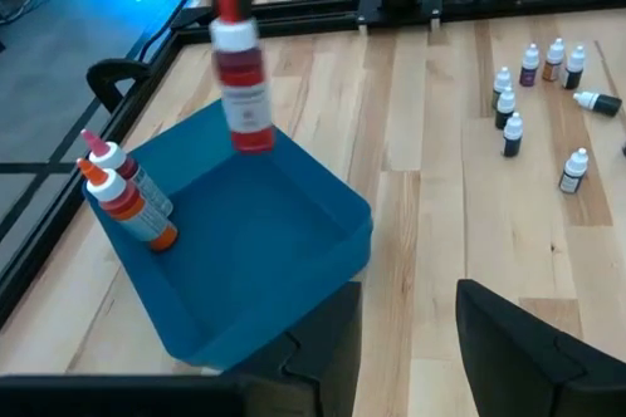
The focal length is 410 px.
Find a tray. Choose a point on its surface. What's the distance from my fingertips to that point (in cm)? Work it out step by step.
Where the fingertips would meet: pixel (412, 301), depth ≈ 11.0 cm
Tray: pixel (273, 220), depth ≈ 42.5 cm
Ahead = object depth - fingertip depth = 42.5 - 11.0 = 31.5 cm
Right of the fingertips ≈ -11.6 cm
Down from the fingertips ≈ -2.9 cm
Distance = √(ahead² + right² + down²) = √(31.5² + (-11.6)² + (-2.9)²) = 33.7 cm
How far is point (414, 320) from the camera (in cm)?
34.1
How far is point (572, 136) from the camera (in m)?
0.435
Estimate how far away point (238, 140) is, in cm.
31.5
